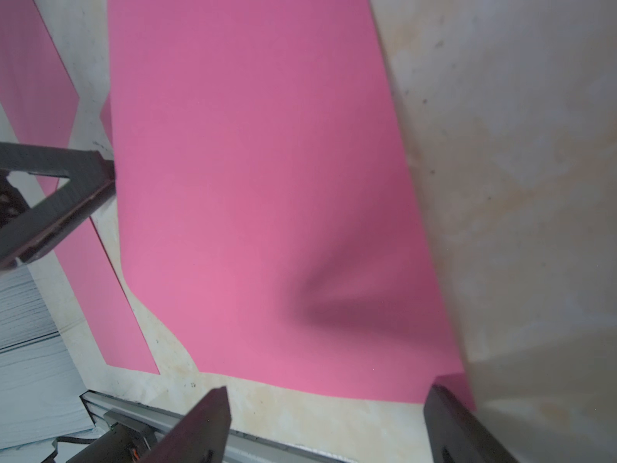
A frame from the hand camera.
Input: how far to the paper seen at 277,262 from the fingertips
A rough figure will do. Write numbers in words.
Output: Five centimetres.
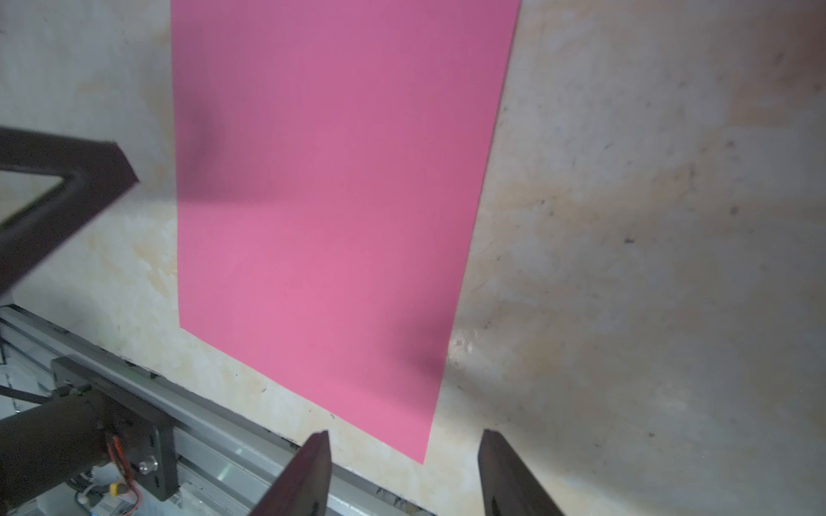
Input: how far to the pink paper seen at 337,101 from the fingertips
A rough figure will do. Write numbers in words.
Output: Twelve centimetres.
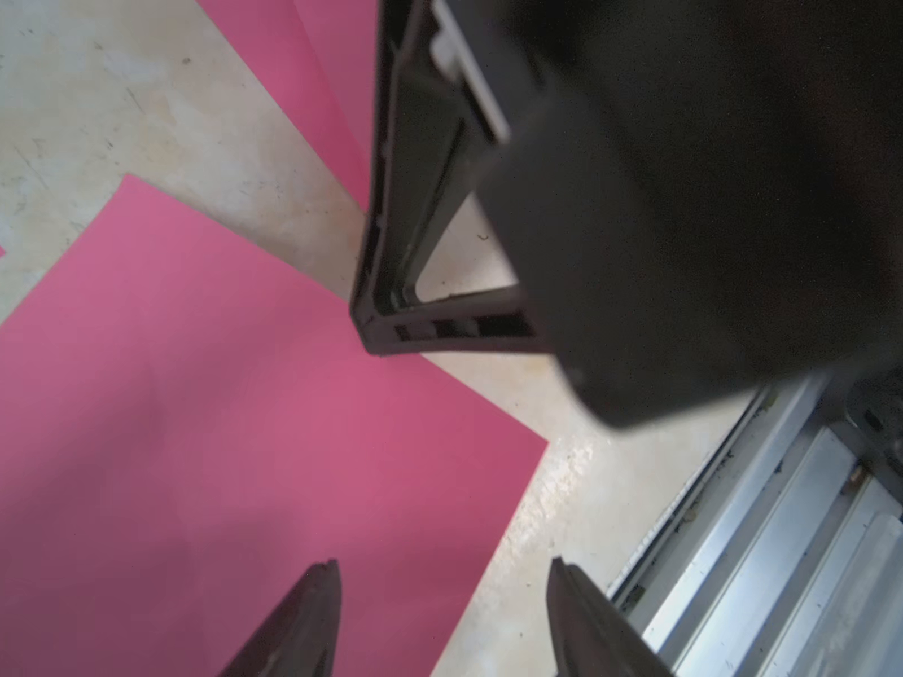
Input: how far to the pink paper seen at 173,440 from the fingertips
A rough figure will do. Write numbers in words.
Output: Ten centimetres.
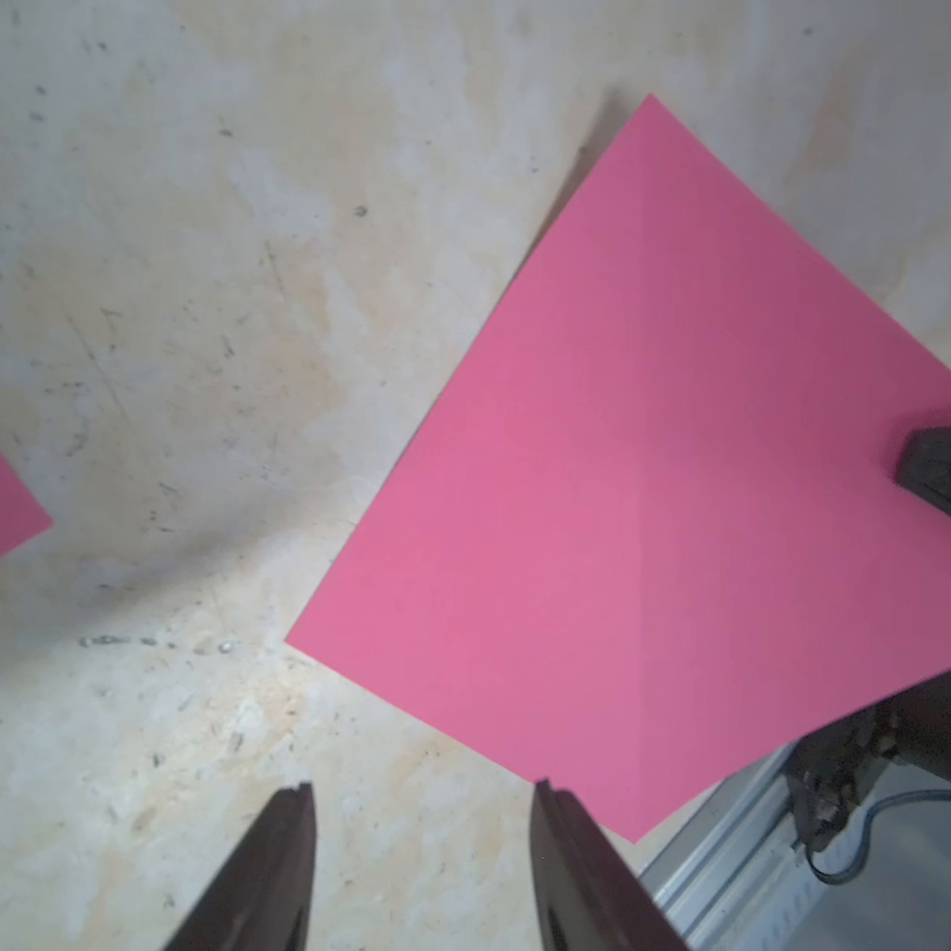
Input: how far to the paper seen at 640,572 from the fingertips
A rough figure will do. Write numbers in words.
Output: Thirteen centimetres.
